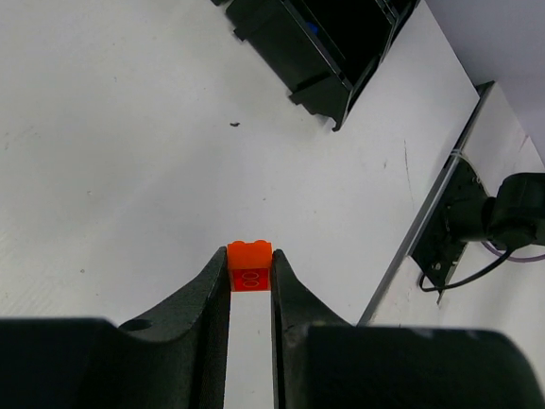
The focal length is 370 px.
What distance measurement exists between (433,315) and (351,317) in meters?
0.159

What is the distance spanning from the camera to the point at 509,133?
2.194 feet

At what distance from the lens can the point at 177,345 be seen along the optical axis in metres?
0.042

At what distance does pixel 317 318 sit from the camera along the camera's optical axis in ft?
0.265

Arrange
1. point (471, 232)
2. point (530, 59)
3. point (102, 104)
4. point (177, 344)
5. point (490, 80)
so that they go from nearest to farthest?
point (177, 344) < point (102, 104) < point (471, 232) < point (530, 59) < point (490, 80)

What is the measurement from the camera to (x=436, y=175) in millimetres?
560

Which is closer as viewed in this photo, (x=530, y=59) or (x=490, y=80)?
(x=530, y=59)

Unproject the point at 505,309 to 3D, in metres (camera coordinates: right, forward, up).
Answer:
(0.410, 0.645, -0.184)

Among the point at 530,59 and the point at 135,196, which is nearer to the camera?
the point at 135,196

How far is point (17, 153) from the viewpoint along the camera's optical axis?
276 millimetres

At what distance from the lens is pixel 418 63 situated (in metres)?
0.556

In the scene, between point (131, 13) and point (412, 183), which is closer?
point (131, 13)

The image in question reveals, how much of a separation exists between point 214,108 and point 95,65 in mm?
112

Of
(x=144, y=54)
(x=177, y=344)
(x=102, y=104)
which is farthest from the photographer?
(x=144, y=54)

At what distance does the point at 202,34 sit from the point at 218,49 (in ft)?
0.068

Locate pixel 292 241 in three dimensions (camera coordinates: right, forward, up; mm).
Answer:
(22, 408, -41)

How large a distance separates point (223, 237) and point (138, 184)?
0.095 m

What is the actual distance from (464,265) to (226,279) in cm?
58.3

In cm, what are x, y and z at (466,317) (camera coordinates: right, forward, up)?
(30.7, 58.4, -18.0)

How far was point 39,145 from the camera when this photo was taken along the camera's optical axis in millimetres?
285

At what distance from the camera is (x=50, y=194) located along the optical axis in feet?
0.939

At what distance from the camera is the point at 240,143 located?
0.382 m

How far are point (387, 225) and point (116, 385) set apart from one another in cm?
49.1
